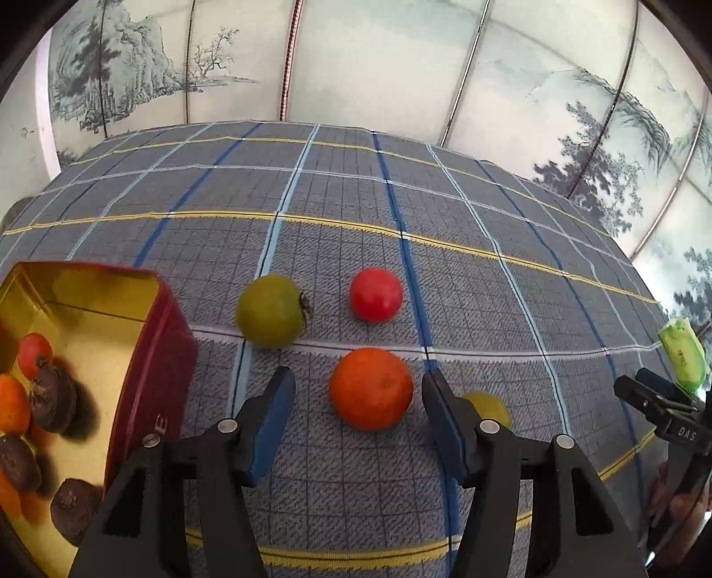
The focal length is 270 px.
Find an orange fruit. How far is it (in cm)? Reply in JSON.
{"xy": [372, 382], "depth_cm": 9.7}
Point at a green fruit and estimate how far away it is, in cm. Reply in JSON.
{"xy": [270, 311], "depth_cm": 11.9}
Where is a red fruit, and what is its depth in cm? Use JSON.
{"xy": [377, 290], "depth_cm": 14.8}
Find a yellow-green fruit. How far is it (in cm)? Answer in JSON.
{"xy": [490, 408], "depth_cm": 10.4}
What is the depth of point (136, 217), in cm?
18.6
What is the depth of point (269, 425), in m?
0.076
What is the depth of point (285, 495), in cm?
9.3
